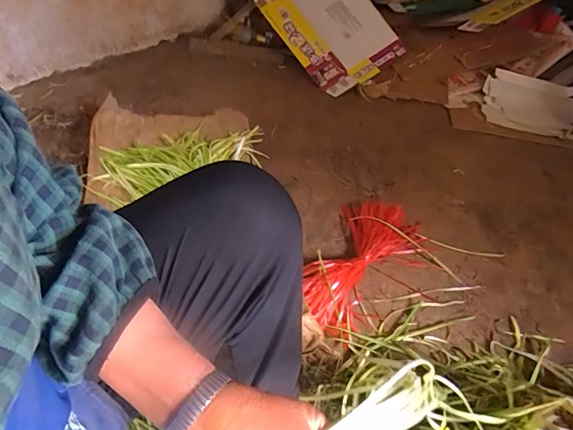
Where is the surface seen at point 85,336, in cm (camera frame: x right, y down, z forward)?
(-13.5, 8.2, 27.6)

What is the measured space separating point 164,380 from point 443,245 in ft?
2.744

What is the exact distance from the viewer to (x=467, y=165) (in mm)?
1312

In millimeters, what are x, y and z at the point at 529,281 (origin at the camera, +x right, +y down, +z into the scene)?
(555, 151, 939)

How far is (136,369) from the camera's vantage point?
11.63 inches

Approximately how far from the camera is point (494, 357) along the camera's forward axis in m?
0.762

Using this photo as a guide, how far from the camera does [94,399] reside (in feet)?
1.120

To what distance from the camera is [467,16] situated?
175.0 centimetres

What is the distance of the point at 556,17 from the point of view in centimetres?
161.0

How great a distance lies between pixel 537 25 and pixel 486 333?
1473 millimetres

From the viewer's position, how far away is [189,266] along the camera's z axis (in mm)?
339

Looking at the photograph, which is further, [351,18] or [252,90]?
[351,18]

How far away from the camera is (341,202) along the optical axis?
1090 mm

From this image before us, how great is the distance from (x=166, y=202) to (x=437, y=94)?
1.468 meters

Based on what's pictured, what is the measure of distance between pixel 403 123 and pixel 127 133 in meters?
0.949

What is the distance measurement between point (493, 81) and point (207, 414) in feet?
5.878

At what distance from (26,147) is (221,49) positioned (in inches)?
60.44

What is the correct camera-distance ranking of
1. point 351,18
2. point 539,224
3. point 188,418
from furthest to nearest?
1. point 351,18
2. point 539,224
3. point 188,418

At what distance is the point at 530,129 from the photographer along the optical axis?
1504 mm

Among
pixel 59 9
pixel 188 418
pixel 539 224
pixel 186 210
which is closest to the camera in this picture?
pixel 188 418

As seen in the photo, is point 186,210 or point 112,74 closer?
point 186,210

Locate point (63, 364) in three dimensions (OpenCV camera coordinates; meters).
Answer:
(-0.153, 0.103, 0.282)

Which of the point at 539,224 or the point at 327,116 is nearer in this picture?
the point at 539,224
